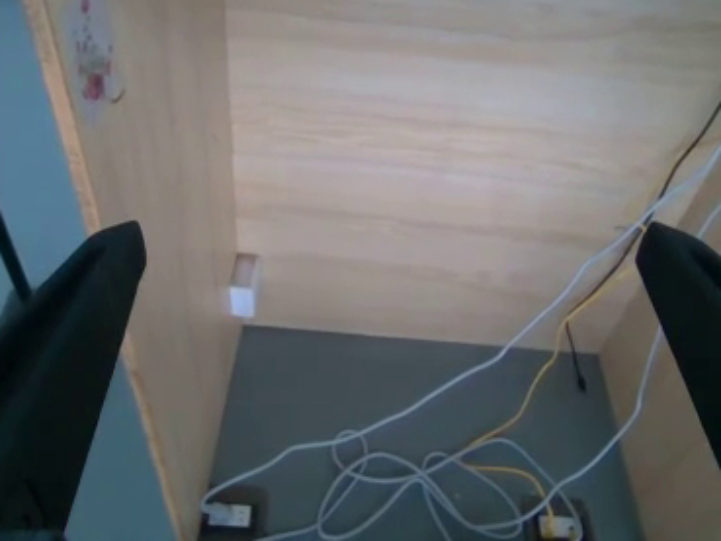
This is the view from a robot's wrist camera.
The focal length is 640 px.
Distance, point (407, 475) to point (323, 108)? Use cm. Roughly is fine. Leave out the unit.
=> 61
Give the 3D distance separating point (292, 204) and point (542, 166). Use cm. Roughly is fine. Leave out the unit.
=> 39
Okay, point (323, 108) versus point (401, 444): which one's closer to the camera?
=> point (323, 108)
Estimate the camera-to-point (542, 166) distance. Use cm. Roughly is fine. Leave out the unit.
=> 98
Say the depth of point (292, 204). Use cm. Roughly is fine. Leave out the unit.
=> 104
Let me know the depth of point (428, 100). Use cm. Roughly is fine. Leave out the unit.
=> 90
